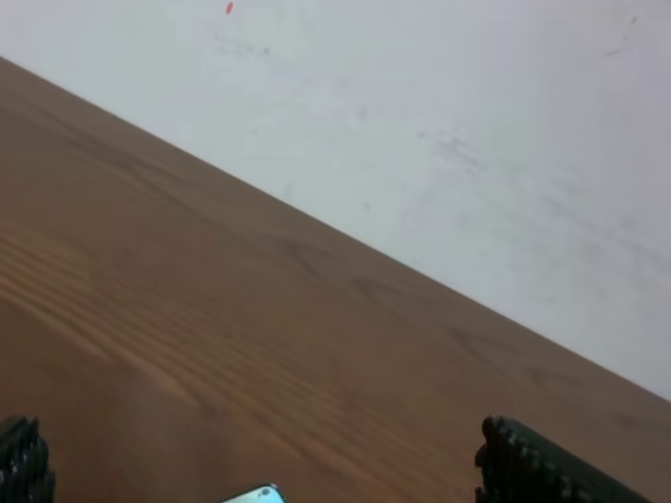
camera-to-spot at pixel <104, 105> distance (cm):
59.1
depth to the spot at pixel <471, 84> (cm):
55.7
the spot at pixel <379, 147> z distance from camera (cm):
58.9
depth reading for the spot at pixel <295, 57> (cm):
55.7
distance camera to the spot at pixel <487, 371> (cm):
52.4
